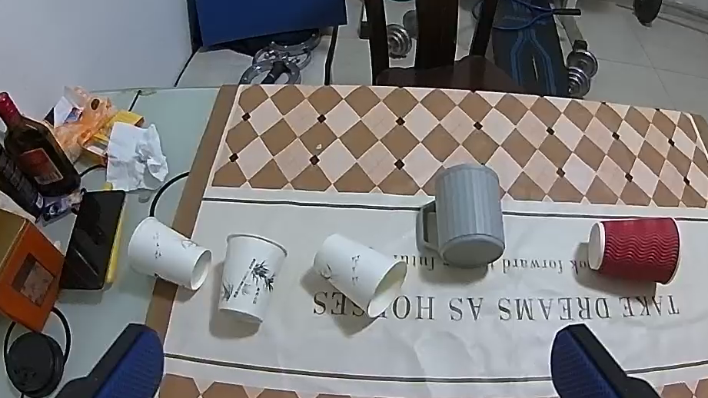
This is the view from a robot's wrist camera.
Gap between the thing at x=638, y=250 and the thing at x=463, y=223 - 0.13 meters
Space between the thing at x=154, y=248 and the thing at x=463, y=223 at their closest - 0.26 meters
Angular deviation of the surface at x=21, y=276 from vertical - 1 degree
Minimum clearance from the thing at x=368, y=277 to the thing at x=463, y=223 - 0.04 meters
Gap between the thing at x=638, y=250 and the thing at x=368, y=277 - 0.24 meters
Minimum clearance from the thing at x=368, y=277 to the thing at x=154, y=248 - 0.13 meters
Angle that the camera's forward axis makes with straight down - 35 degrees
